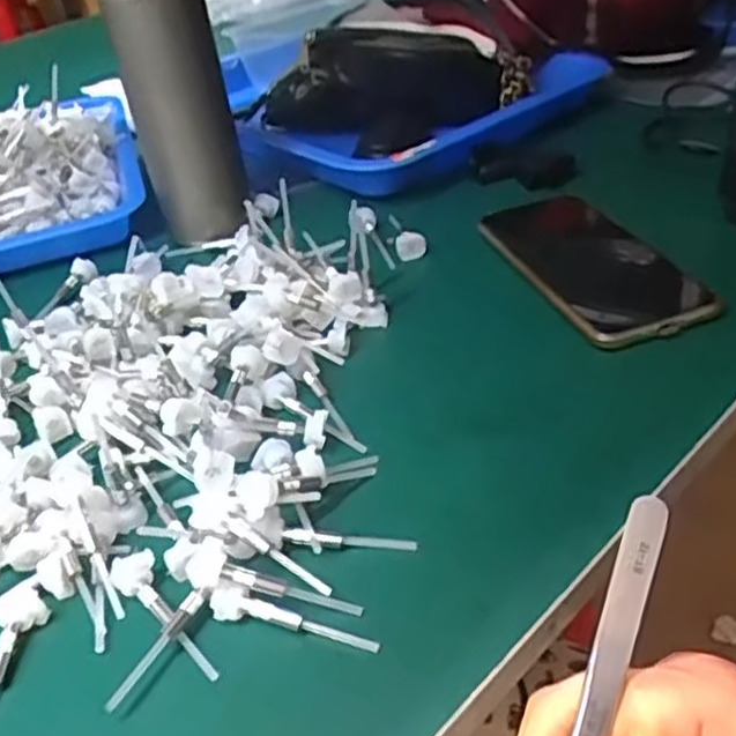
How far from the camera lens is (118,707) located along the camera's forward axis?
292 millimetres

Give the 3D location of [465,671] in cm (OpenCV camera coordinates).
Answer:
(3.5, 10.8, 28.7)

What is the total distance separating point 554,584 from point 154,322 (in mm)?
285

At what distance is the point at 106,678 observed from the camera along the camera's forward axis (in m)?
0.303

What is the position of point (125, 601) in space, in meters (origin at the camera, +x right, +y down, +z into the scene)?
(-0.099, 0.096, 0.330)

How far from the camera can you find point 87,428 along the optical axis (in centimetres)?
40.0

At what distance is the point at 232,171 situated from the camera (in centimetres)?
57.6

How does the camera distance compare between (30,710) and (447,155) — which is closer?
(30,710)

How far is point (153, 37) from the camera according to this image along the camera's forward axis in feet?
1.681

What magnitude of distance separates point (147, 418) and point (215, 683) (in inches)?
5.88

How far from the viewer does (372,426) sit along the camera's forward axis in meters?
0.400

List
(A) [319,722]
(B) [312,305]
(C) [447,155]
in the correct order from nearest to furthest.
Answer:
(A) [319,722]
(B) [312,305]
(C) [447,155]

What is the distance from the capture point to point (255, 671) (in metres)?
0.298

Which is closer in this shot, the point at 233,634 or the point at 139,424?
the point at 233,634

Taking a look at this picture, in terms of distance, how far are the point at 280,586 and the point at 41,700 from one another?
98 millimetres

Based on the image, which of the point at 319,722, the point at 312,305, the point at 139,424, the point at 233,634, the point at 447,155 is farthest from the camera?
the point at 447,155

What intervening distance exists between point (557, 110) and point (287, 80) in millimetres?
223

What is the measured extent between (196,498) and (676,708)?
0.693 ft

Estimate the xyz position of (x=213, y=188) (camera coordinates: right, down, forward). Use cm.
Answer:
(-11.0, -12.8, 57.4)

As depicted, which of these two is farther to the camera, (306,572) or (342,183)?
(342,183)

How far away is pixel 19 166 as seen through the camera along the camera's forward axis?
62.0 cm

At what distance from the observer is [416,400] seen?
0.423 m

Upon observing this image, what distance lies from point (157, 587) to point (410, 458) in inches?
5.02
